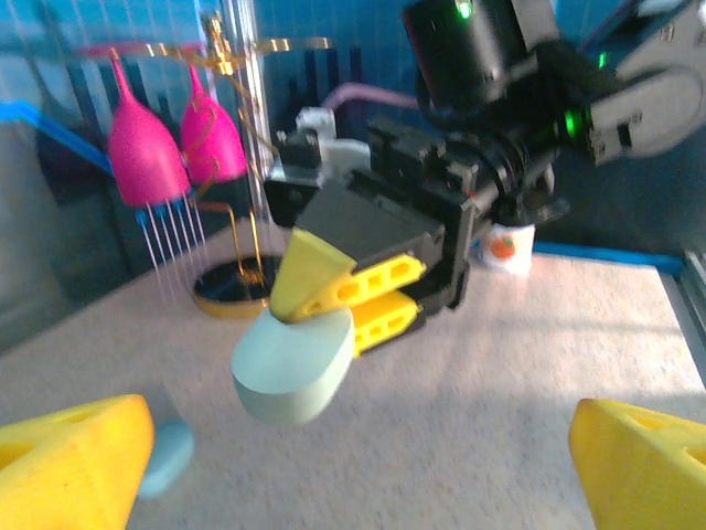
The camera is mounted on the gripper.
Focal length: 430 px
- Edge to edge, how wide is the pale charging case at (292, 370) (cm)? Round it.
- 4 centimetres
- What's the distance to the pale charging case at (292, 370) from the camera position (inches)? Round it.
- 6 inches
